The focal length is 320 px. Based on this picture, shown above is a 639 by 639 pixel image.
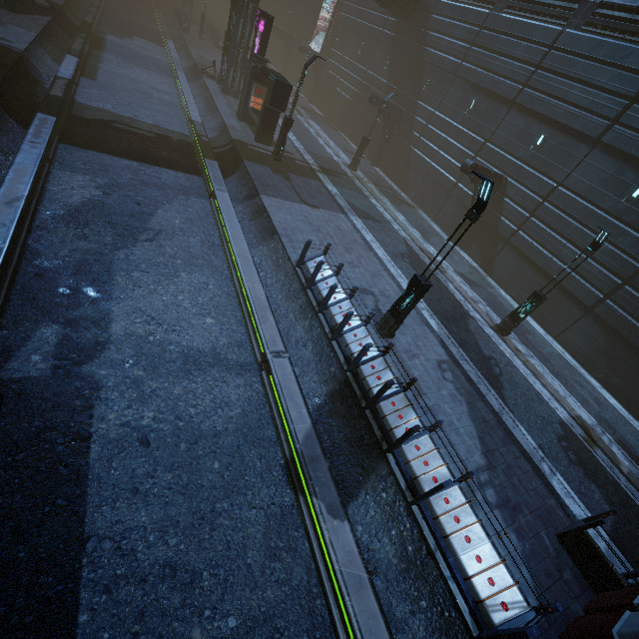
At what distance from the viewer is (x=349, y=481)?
7.87 m

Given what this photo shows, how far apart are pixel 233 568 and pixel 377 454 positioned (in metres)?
3.88

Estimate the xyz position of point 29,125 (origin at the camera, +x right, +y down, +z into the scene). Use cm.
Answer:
(-1121, -750, 1234)

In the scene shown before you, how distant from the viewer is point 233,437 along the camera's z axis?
25.4 feet

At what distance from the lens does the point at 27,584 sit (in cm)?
488

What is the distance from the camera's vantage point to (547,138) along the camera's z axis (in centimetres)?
1814

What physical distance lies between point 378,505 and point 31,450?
722cm

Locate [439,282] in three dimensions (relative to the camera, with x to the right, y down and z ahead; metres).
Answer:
(6.33, -1.97, 16.81)

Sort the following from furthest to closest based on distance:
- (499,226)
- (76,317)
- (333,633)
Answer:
(499,226) → (76,317) → (333,633)

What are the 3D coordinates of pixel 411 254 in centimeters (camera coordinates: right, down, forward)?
(521, -369, 1802)

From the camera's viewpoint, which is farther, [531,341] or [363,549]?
[531,341]

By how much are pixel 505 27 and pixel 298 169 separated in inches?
619

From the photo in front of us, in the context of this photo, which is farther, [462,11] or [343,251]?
[462,11]

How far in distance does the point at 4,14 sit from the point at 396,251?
26625mm

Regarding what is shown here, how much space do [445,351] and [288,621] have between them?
9.42m

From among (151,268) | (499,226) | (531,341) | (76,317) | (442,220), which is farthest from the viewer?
(442,220)

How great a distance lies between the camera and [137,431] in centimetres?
698

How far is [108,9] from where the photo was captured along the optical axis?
120 ft

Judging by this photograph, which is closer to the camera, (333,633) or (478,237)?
(333,633)

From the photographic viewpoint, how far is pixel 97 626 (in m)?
4.87

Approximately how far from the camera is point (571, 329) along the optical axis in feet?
55.8

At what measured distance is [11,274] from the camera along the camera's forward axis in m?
8.21

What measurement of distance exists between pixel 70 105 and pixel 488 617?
988 inches
